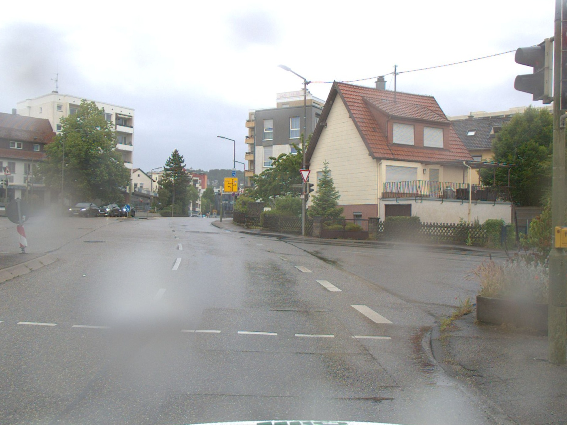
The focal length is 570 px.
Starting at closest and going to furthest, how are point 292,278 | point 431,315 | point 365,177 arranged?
point 431,315, point 292,278, point 365,177

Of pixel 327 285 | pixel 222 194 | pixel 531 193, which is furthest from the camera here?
pixel 222 194

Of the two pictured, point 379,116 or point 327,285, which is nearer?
point 327,285

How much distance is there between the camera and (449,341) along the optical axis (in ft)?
21.2

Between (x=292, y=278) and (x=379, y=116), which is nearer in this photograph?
(x=292, y=278)

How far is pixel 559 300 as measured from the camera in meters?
6.89

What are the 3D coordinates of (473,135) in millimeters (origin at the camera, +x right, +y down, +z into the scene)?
(18453, -7120, 55877)

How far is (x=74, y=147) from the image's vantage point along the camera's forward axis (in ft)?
226

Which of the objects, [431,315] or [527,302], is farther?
[431,315]

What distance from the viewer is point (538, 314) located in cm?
679

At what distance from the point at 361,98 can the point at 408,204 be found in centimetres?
818

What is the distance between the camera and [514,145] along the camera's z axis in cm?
4048

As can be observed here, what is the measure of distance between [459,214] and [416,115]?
6.90m

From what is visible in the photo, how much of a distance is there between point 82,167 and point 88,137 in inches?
175

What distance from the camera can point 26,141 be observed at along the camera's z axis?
248 ft

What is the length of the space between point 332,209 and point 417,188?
5.82 meters

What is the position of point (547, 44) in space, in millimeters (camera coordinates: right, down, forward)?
(2651, -1611, 5789)

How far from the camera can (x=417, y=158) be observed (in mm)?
34125

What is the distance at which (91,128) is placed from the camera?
7445 cm

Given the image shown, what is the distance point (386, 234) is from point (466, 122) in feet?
113

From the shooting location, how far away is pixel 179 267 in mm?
13897

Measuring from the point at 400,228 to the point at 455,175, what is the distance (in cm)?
927

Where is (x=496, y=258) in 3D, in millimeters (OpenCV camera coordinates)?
(3086, 633, 8357)
